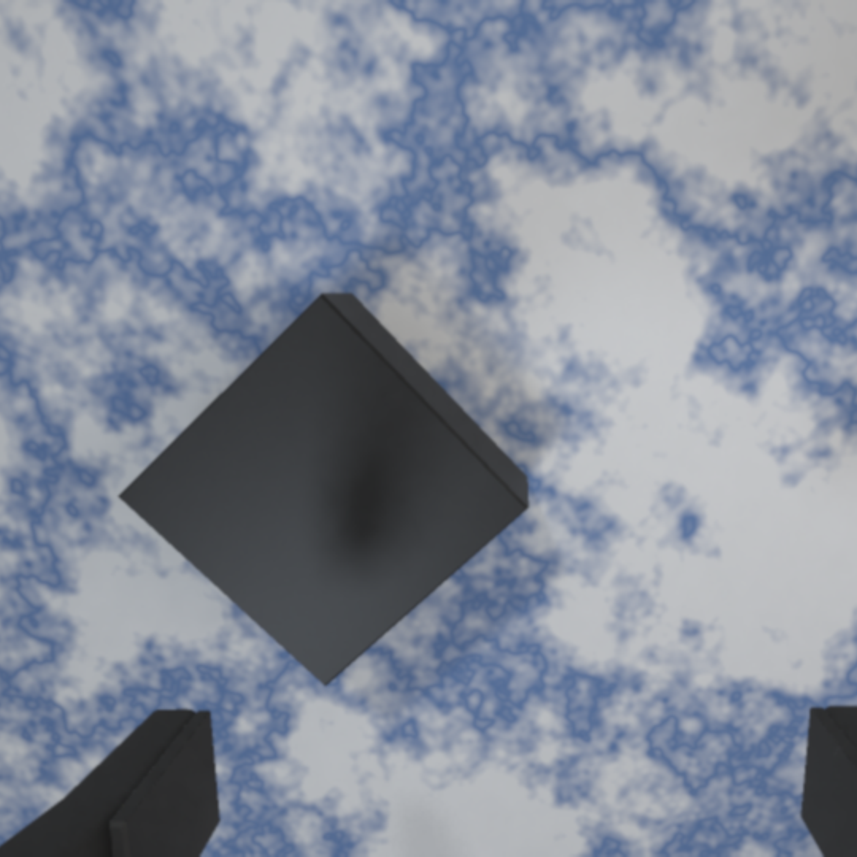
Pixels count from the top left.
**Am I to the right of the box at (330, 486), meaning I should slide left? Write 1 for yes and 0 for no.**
1

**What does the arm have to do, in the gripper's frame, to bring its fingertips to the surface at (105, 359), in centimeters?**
That's 11 cm to the left, 7 cm up and 8 cm forward.

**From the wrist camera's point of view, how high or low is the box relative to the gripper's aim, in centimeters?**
Moving 4 cm up aligns it.

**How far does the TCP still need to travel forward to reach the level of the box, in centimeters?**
About 5 cm, forward only.

